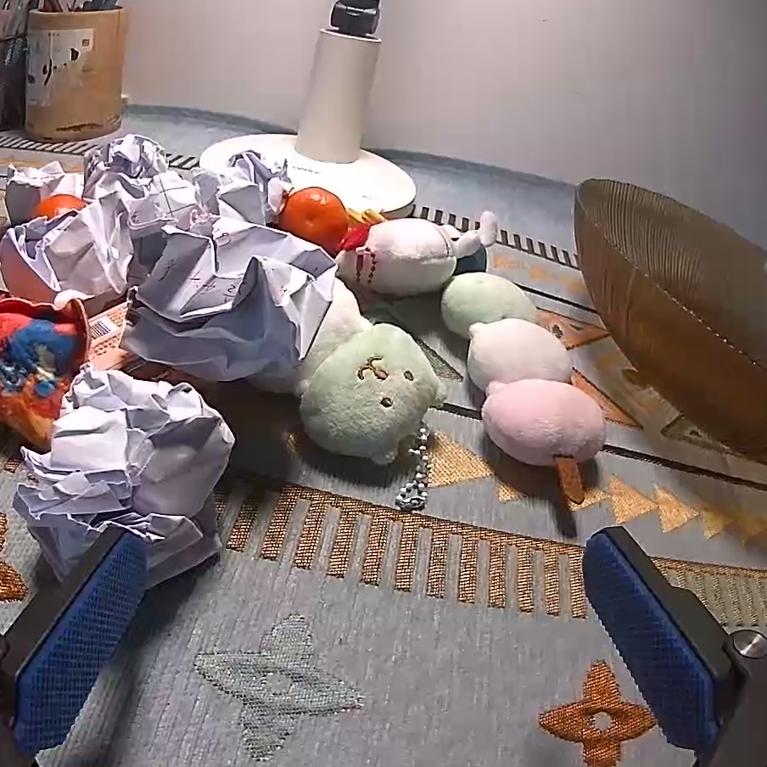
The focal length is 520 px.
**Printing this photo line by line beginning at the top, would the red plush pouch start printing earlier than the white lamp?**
no

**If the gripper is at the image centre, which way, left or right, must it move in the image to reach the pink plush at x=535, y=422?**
right

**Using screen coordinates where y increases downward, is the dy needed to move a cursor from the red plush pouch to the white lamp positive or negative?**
negative

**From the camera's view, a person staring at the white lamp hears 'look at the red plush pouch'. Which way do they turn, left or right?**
left

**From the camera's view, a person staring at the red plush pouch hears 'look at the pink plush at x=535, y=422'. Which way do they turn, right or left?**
right

